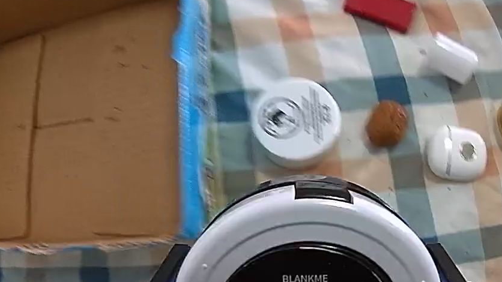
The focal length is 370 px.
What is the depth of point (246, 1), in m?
0.347
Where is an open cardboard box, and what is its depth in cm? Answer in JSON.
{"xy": [63, 102], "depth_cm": 32.0}
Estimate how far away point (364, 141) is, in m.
0.319
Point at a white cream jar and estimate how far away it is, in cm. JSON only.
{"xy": [296, 120], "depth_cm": 28.9}
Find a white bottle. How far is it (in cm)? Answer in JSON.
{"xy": [448, 56], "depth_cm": 30.9}
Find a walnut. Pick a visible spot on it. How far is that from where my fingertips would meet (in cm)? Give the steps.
Where the fingertips would meet: pixel (304, 246), depth ≈ 13.1 cm
Walnut: pixel (386, 125), depth ≈ 29.9 cm
Forward = object depth - fingertip depth = 29.9 - 13.1 = 16.8 cm
Right of the fingertips ≈ 6.7 cm
Down from the fingertips ≈ -5.5 cm
Straight-line distance = √(forward² + right² + down²) = √(16.8² + 6.7² + (-5.5)²) = 18.9 cm
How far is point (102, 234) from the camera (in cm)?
29.0
